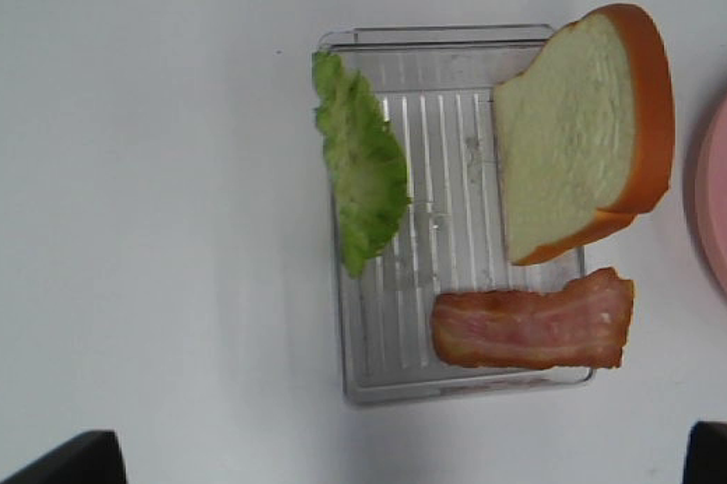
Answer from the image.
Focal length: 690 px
which way should the gripper go, right or left, to give the slice more room? Left.
Please determine whether the bacon exceeds 50 cm in straight-line distance from the gripper's fingertips. Yes or no? No.
Compared to the bacon, which way vertically is the slice in the image, down or up? Up.
